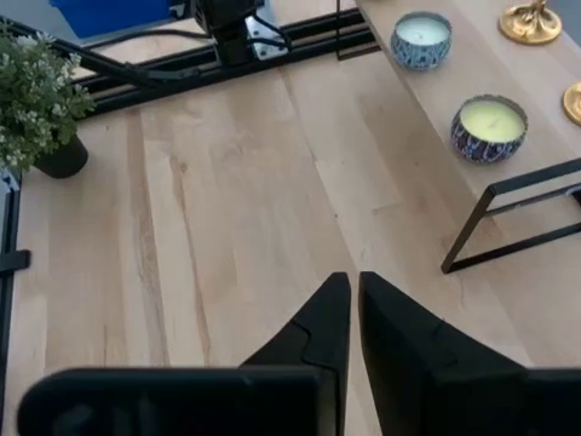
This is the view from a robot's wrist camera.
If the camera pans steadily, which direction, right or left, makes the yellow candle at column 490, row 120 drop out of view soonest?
left

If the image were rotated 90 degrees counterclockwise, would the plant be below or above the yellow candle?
below

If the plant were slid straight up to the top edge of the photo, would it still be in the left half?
yes

